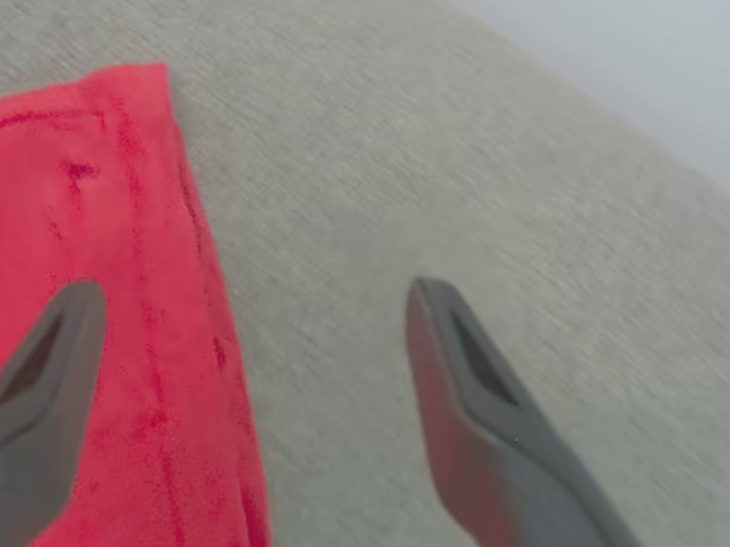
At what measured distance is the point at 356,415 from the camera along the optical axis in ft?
0.734

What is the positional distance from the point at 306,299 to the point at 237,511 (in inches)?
2.49

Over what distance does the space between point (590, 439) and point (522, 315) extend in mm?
41

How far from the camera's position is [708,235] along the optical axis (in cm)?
30.0

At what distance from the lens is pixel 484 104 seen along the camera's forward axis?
28.3 centimetres

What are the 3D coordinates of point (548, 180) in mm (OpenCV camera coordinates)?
(64, -34, 281)

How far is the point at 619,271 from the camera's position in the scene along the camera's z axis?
27.7 centimetres

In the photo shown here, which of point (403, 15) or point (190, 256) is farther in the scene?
point (403, 15)

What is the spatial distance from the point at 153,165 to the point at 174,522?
9.9 cm

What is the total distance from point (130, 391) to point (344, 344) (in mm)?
64

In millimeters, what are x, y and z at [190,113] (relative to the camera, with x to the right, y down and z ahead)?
(-56, -52, 235)

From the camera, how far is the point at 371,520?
217mm

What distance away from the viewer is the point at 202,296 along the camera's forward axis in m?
0.211

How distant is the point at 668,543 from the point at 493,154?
13.0 centimetres

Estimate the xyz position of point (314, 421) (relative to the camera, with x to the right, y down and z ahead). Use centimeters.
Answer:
(-1.5, 4.1, 21.9)

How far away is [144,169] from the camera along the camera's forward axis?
0.216 metres

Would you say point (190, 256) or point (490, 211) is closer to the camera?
point (190, 256)

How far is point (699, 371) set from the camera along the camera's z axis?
0.274 m

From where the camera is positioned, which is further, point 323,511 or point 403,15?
point 403,15

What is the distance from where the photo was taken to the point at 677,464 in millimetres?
258

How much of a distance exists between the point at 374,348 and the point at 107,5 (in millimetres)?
146
